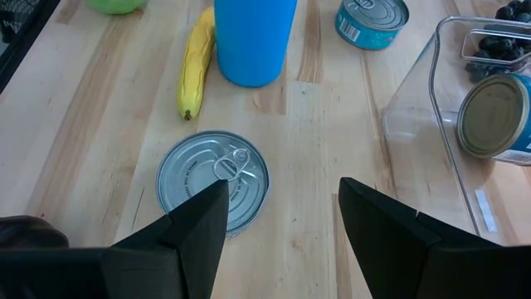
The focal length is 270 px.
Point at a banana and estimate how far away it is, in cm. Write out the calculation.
Pixel: (200, 45)
Edge pixels: (184, 60), (208, 65)
Span in the image = sqrt((208 - 184)^2 + (65 - 60)^2) = 25 px
Real span ≈ 2.4 cm
Depth = focal length * real span / span in the image = 270 * 2.4 / 25 = 25.9 cm
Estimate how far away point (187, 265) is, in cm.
6.3
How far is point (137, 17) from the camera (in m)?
0.318
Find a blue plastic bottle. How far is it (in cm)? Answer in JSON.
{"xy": [253, 21], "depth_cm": 21.6}
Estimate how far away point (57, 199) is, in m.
0.216
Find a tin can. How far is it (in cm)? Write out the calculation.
Pixel: (214, 156)
Edge pixels: (163, 158), (264, 199)
Span in the image = sqrt((264 - 163)^2 + (199 - 158)^2) = 109 px
Real span ≈ 8.5 cm
Depth = focal length * real span / span in the image = 270 * 8.5 / 109 = 21.1 cm
